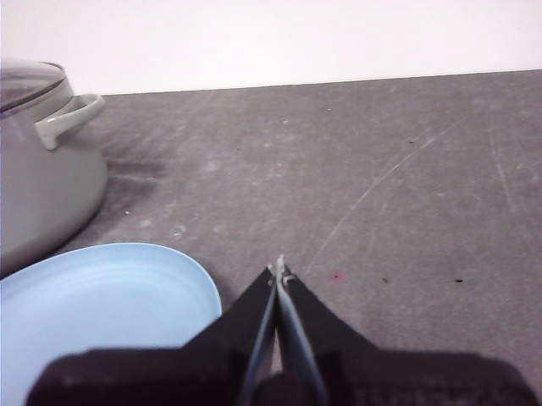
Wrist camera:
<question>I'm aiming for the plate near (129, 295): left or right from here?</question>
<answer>Left.</answer>
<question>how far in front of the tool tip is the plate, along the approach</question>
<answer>134 millimeters.</answer>
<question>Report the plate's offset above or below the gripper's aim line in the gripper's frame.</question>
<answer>Down: 102 millimeters.</answer>
